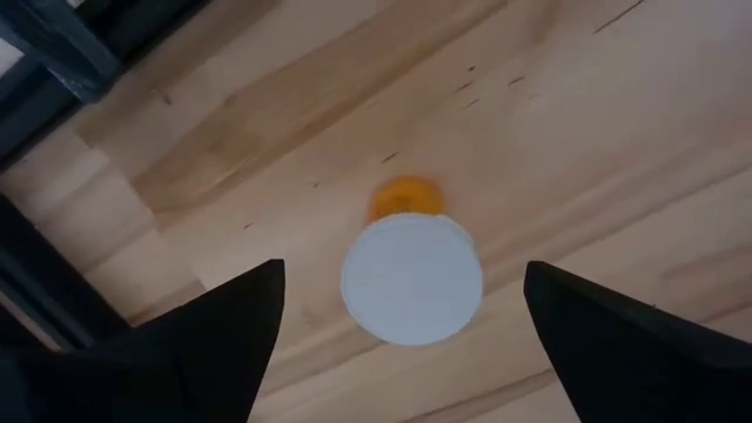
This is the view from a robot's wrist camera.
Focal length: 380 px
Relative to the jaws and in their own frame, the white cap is 0.0 centimetres left, 0.1 centimetres up and 0.4 centimetres forward.
